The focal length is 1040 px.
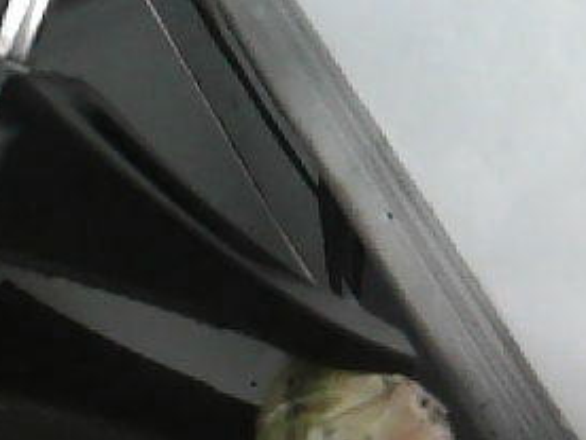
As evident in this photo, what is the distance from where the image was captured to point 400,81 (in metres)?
0.262

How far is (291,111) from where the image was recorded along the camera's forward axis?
0.279 meters

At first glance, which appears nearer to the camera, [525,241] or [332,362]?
[332,362]

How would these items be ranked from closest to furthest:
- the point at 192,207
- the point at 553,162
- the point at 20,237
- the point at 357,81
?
the point at 20,237
the point at 192,207
the point at 553,162
the point at 357,81

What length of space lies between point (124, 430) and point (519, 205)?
127mm

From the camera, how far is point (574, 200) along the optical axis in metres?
0.232

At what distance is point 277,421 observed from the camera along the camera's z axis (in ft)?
0.444

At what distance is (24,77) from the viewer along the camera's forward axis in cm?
13.9

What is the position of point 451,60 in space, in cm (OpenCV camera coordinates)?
(3.8, -3.8, 25.2)

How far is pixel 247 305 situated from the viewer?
0.146 metres

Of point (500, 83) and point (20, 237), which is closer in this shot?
point (20, 237)

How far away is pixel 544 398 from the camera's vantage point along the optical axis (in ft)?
0.782

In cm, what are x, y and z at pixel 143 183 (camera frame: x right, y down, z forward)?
(-2.0, -0.5, 14.1)

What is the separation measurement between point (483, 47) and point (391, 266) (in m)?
0.057

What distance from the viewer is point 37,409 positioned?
0.142 meters

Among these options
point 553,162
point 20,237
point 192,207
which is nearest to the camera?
point 20,237

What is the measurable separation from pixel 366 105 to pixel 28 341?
0.134 metres

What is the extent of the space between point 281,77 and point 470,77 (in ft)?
0.185

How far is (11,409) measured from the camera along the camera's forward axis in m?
0.141

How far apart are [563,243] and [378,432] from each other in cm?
11.8

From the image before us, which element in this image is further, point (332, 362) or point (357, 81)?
point (357, 81)

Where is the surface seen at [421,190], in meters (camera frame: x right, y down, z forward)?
(0.032, -0.007, 0.259)

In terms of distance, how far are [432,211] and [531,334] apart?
4.0 centimetres
